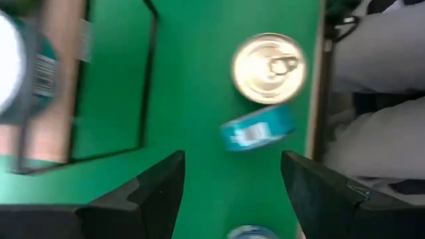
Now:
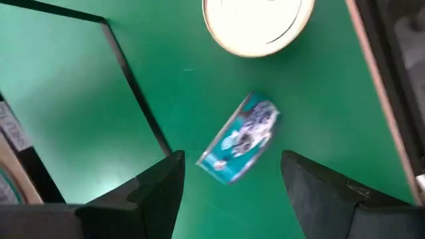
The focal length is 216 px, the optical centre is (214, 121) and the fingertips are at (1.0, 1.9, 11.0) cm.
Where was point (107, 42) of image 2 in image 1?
[148, 28]
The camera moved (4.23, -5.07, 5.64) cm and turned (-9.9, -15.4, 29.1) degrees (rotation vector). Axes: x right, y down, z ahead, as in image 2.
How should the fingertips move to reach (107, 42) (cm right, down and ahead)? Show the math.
Match in image 1: (148, 28)
Lens distortion: small
Without the rotation = (148, 28) rotated by (9.9, 15.4, -29.1) degrees = (157, 22)
Shift in x = 157 − 107 = 50 px
Pixels from centre = 157 − 214 = -57 px
Depth = (focal length × move right − pixels from centre × move ahead) / shift = (216 × 4.23 − (-57) × 5.64) / 50 = (913.68 − (-321.48)) / 50 = 1235.16 / 50 = 24.7 cm
Right of the camera = (x − centre x) × depth / focal length = (107 − 214) × 24.7 / 216 = -12.2 cm
Down from the camera = (y − centre y) × depth / focal length = (42 − 121) × 24.7 / 216 = -9.0 cm
From the fingertips = (right, down, depth) − fingertips = (-12.2, -9.0, 24.7) − (1.0, 1.9, 11.0) = (-13.2, -10.9, 13.7) cm
Between the fingers? no
